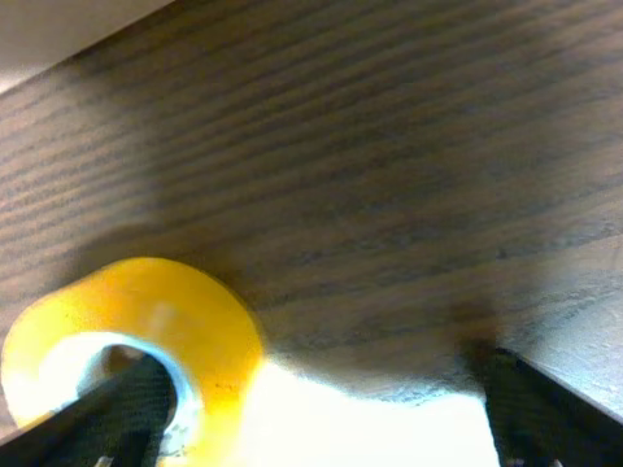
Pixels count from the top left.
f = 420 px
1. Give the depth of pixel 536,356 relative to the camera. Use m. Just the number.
0.093
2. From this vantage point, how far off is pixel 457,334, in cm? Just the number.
9.5
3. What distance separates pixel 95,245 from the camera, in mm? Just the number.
106
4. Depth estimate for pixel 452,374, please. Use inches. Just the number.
3.8
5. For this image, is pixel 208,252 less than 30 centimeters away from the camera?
Yes
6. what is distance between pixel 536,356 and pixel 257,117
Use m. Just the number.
0.082
